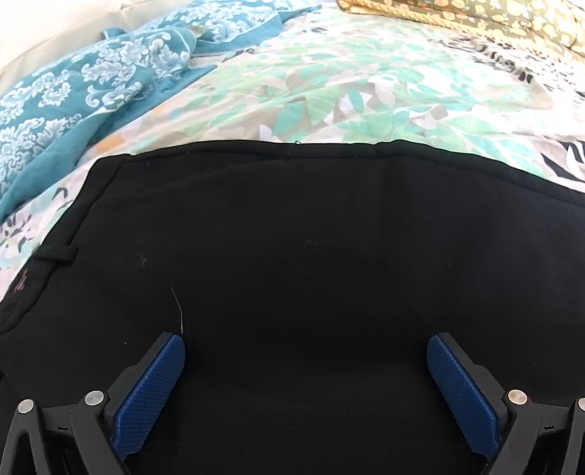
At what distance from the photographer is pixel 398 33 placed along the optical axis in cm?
50.8

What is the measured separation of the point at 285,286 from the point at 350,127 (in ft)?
0.493

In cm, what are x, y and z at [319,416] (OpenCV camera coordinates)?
(0.9, 6.0, 8.2)

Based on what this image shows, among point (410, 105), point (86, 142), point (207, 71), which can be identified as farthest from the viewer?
point (207, 71)

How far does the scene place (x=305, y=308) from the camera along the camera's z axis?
4.16 inches

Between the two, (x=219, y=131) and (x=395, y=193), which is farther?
(x=219, y=131)

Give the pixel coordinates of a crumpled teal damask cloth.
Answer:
(52, 101)

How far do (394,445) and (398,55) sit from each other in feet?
1.480

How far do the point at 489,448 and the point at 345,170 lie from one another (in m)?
0.141

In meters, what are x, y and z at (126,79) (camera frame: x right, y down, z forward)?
(-0.239, -0.230, 0.316)

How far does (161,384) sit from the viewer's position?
0.264ft

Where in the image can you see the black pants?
(308,273)

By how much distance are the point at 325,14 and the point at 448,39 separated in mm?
451

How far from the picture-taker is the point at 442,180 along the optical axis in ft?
0.447

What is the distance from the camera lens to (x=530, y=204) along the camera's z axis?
0.118 meters

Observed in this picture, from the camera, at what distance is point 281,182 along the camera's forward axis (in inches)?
5.89

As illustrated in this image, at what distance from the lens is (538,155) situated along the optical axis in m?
0.172

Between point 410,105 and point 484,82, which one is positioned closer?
point 410,105

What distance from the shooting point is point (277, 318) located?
10.5 cm
